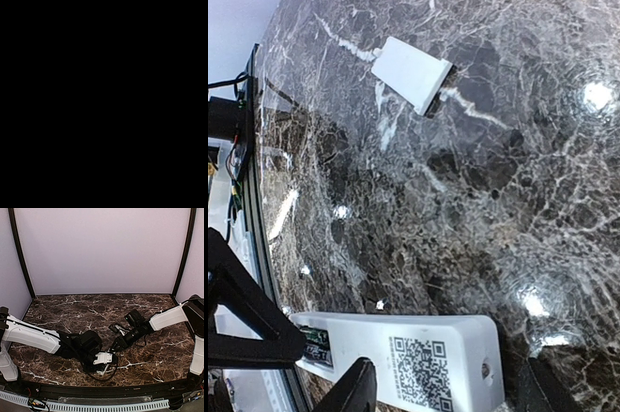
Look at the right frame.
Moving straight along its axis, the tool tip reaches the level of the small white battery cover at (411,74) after 9.7 centimetres.
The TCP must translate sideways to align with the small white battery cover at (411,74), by 1.8 centimetres to the left.
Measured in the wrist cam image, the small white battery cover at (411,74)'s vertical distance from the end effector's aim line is 8.4 centimetres up.
